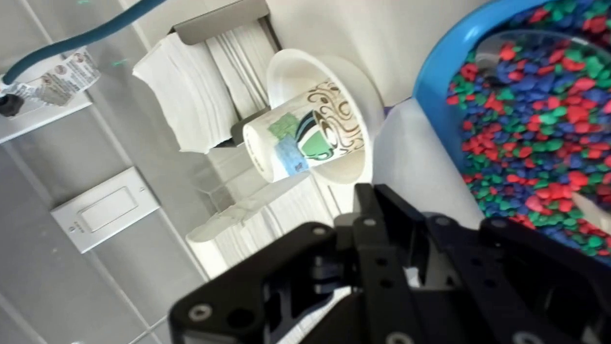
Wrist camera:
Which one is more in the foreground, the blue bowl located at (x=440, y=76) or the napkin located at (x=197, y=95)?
the blue bowl
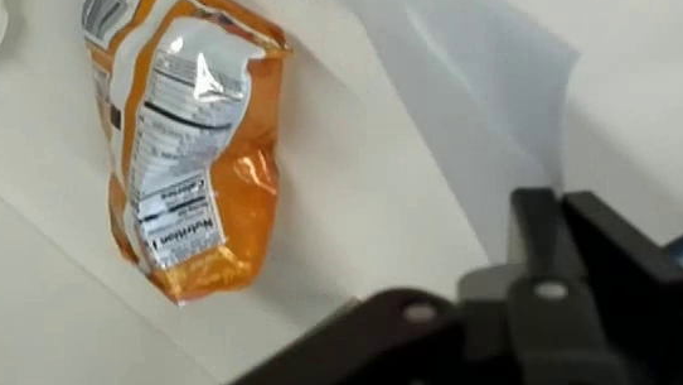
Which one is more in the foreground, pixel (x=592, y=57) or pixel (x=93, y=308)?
pixel (x=592, y=57)
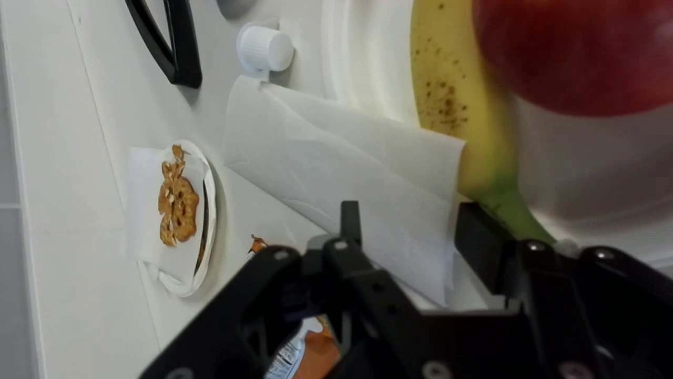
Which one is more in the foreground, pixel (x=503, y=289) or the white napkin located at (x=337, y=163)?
pixel (x=503, y=289)
